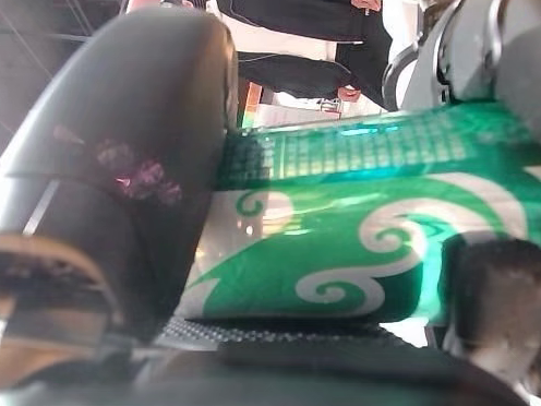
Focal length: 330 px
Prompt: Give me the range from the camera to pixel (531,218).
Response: 3 inches

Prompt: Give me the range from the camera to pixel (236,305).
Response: 3 inches

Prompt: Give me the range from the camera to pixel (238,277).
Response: 3 inches

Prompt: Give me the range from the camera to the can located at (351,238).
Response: 3 inches

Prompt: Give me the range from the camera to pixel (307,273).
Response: 3 inches

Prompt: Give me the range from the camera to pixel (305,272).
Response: 3 inches

